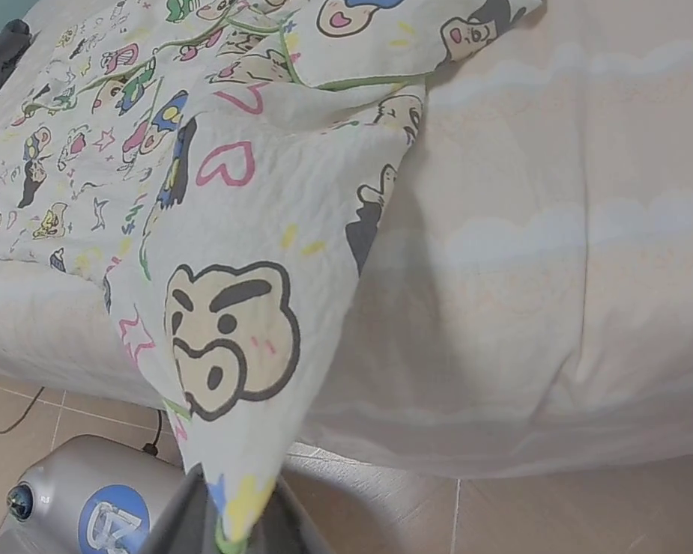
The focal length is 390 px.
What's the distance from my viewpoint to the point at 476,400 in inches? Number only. 6
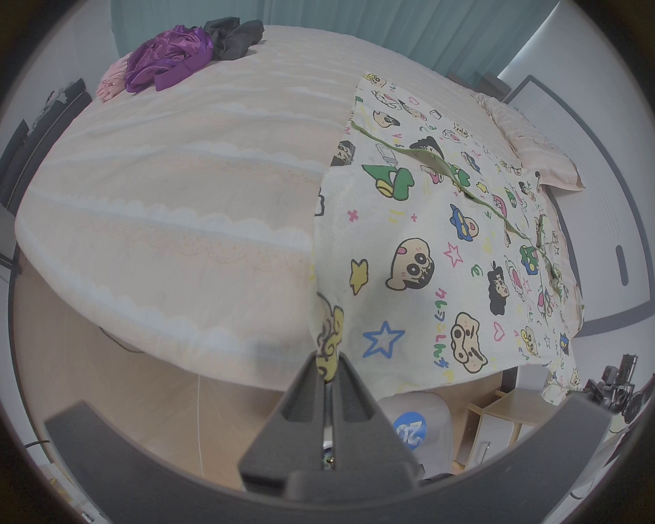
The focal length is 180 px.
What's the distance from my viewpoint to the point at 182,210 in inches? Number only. 4
